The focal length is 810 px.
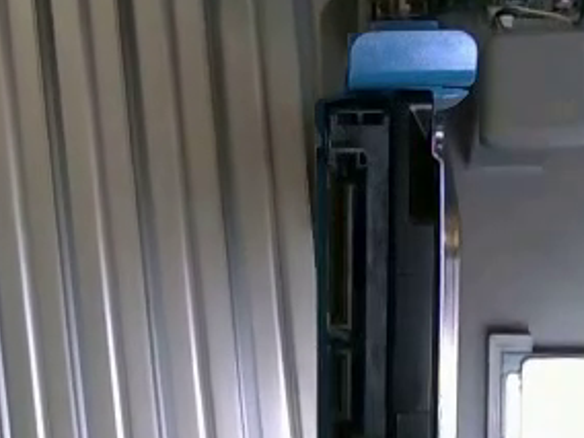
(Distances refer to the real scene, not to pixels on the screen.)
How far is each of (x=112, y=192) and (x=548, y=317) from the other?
199mm

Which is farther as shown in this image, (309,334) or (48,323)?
(48,323)

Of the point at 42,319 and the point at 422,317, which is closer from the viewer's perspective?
the point at 422,317

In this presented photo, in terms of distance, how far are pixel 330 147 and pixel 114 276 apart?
0.265m

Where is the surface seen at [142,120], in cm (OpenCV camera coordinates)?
(-6.7, -4.4, 37.3)

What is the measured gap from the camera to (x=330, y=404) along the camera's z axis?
122mm

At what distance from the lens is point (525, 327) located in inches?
12.94

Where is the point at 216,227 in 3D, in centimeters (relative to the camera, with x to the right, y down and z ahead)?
(-3.3, 0.4, 36.3)

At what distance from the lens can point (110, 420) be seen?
1.215 ft

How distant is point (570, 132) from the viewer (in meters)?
0.197

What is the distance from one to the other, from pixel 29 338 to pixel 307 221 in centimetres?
14.3

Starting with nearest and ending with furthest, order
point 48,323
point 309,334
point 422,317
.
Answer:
point 422,317, point 309,334, point 48,323

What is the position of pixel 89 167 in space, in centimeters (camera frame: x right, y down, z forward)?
(-9.2, -2.3, 37.5)

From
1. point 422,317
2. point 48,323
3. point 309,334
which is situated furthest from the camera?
point 48,323

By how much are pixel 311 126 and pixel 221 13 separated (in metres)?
0.064

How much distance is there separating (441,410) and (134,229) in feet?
0.881

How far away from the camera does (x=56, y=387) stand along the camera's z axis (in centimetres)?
37.5

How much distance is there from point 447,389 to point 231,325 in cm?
24.8

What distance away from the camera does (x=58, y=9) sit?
0.380 metres

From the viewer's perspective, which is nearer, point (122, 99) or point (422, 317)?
point (422, 317)

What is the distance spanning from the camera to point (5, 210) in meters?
0.383

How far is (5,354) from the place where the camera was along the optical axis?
0.381m

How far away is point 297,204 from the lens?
0.357 m
